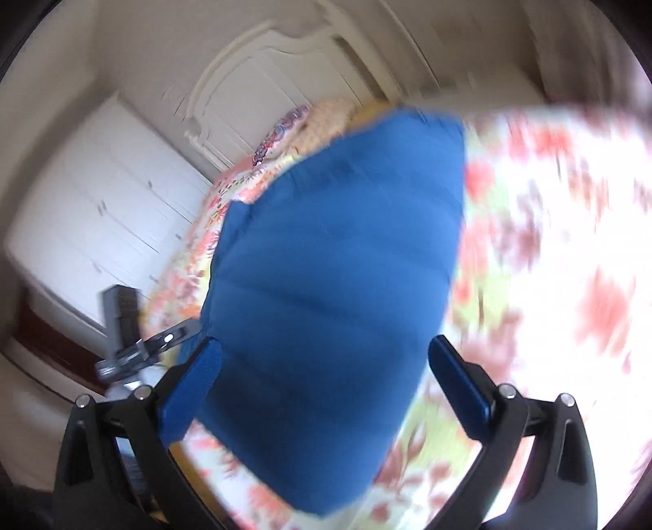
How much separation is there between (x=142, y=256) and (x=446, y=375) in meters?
2.425

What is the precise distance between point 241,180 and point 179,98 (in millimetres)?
1568

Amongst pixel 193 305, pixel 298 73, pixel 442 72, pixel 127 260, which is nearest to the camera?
pixel 193 305

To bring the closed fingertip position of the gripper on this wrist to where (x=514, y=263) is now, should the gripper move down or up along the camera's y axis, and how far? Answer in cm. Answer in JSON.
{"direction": "up", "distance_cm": 4.2}

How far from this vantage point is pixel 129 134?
154.9 cm

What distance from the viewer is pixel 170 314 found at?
0.436 meters

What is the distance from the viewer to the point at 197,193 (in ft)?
6.983

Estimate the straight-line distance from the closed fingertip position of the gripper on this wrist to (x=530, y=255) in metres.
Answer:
0.181

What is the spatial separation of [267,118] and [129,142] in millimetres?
1515

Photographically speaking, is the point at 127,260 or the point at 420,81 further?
the point at 127,260

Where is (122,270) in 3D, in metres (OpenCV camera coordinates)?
(-1.799, -0.002, 1.707)

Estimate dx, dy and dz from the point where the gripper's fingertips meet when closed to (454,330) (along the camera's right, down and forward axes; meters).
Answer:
(0.099, 0.009, 0.045)

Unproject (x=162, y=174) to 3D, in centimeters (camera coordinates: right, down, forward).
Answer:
(-149.9, -88.5, 186.2)

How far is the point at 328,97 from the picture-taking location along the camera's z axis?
3.384 ft

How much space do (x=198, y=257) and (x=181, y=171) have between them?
2067 mm

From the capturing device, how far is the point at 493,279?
0.572ft

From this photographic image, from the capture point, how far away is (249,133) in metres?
1.425

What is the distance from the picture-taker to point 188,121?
4.881ft

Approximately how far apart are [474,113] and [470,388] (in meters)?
0.762

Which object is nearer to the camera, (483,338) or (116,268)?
(483,338)

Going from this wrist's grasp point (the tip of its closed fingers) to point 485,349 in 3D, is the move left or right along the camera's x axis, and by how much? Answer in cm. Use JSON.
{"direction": "right", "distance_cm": 11.4}

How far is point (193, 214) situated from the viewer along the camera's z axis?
6.963ft

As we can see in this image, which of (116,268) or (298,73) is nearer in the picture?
(298,73)

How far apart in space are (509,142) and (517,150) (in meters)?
0.020

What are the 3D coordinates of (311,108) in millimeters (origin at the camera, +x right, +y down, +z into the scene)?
(-69, -785, 1043)

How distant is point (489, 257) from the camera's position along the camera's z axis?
0.187 metres

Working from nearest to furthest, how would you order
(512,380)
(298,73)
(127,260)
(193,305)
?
(512,380) < (193,305) < (298,73) < (127,260)
